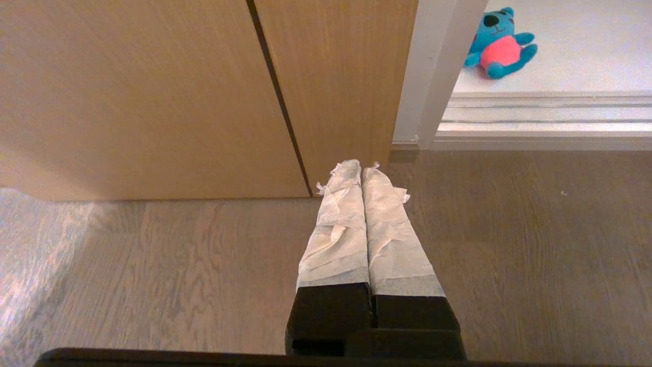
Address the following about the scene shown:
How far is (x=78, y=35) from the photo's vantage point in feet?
1.133

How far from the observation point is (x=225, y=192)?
0.744 metres

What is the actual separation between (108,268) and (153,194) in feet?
0.644

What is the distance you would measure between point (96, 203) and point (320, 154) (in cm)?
61.3

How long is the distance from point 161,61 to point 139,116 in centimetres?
13.5

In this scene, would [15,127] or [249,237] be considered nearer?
[15,127]

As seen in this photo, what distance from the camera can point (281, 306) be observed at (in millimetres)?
687

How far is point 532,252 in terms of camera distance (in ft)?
2.279

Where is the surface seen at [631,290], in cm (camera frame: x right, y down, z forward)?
(60.7, 20.7, 65.1)

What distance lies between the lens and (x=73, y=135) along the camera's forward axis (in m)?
0.525

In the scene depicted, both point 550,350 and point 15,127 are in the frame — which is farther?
point 550,350

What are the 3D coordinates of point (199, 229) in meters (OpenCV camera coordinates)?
(-0.295, 0.098, 0.767)

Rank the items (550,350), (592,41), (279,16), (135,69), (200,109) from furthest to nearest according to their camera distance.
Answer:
(592,41), (550,350), (200,109), (135,69), (279,16)

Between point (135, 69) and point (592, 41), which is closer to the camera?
point (135, 69)

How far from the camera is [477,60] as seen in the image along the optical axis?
0.763 meters

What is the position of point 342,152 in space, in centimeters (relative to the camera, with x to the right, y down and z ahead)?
(2.7, -5.9, 56.8)

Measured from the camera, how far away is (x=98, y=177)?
2.202 ft

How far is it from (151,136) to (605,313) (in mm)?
894

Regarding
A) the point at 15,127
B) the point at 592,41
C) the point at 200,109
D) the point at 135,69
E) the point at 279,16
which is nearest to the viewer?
the point at 279,16

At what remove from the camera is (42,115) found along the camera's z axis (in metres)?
0.475

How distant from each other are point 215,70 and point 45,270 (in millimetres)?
717

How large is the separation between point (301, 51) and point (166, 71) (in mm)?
166

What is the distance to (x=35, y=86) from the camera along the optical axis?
418mm
